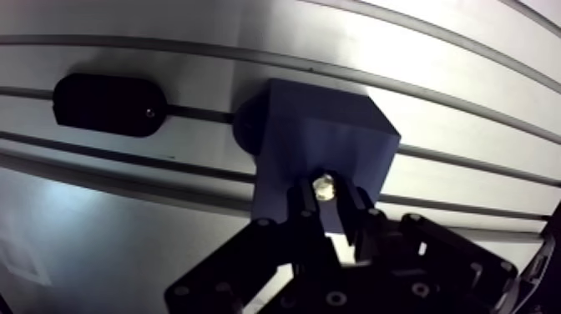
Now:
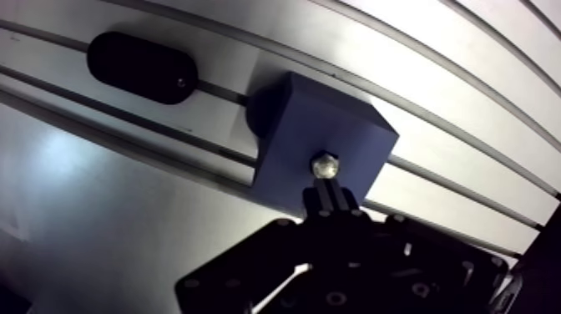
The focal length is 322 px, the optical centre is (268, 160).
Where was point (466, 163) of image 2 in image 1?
[476, 135]
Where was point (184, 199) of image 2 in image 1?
[184, 225]
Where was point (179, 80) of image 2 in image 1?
[148, 110]
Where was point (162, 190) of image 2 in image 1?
[160, 221]
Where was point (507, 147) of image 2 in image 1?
[519, 109]
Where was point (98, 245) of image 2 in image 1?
[115, 280]
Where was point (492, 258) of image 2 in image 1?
on the gripper
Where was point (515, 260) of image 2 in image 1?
[544, 223]
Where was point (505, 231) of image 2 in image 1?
[529, 196]
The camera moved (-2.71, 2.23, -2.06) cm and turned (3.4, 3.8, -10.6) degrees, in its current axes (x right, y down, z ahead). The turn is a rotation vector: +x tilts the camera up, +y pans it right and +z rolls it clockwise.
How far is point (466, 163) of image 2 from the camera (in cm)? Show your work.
Match in image 1: (476, 135)
Lens distortion: too large to triangulate
Estimated depth ≈ 27.2 cm
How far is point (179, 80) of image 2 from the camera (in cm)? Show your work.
Match in image 1: (148, 110)
Lens distortion: too large to triangulate
Estimated depth ≈ 24.1 cm
